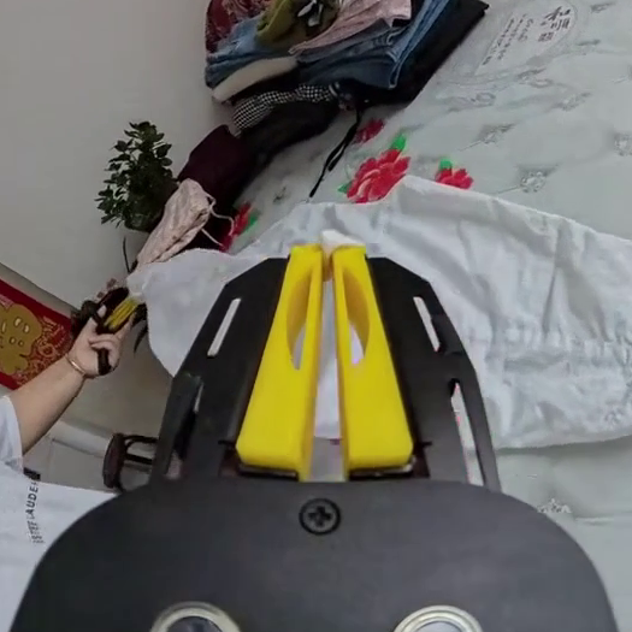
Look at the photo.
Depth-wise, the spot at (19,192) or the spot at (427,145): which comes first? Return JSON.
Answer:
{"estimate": "spot at (427,145)"}
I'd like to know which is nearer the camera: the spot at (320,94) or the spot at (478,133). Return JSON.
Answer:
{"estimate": "spot at (478,133)"}
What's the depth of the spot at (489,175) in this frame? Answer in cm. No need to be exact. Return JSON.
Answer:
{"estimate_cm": 51}
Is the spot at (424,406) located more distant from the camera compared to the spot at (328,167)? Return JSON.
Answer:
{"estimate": false}
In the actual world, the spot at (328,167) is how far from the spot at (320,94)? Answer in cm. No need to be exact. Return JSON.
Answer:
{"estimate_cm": 33}
